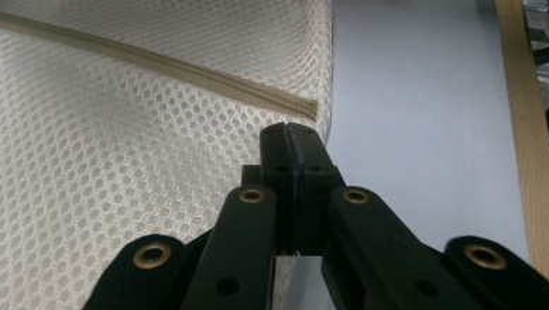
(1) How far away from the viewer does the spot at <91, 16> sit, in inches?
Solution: 5.7 in
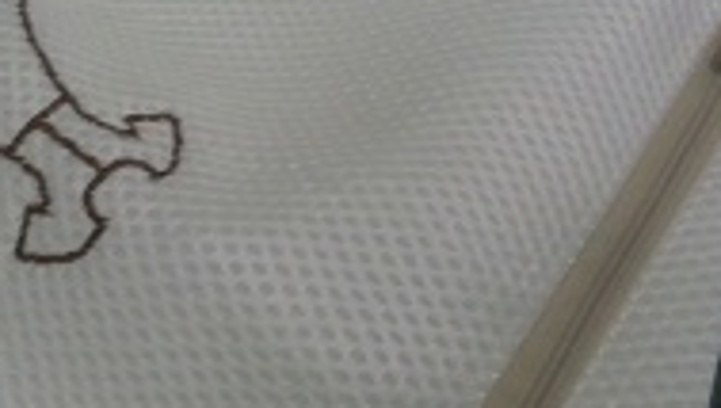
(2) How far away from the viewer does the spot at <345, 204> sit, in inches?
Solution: 6.7 in
